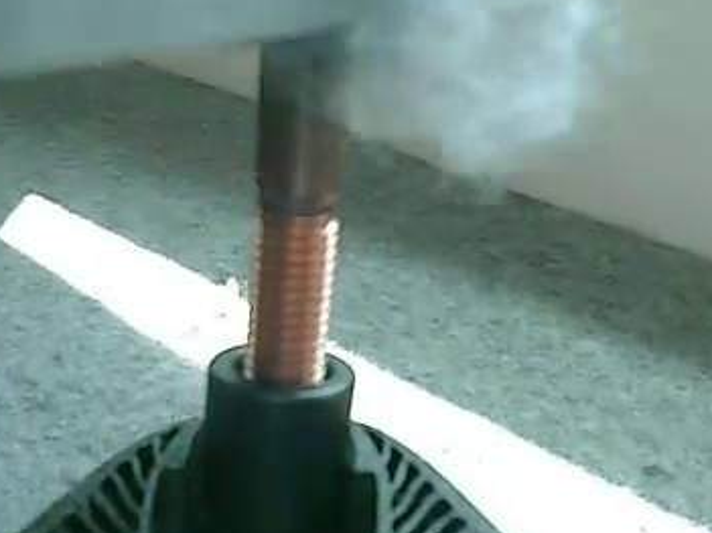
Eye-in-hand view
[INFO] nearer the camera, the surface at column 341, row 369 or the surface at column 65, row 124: the surface at column 341, row 369
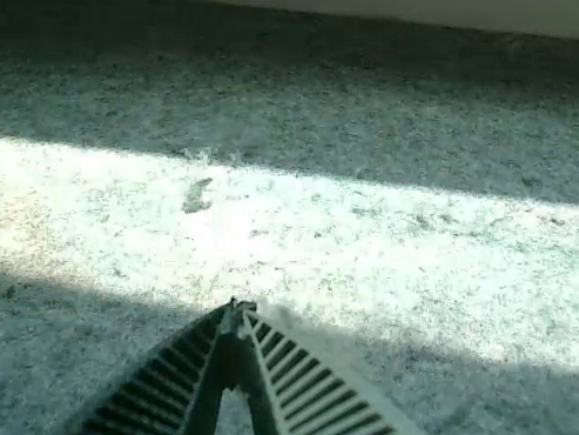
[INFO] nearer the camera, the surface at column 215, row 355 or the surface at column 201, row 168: the surface at column 215, row 355
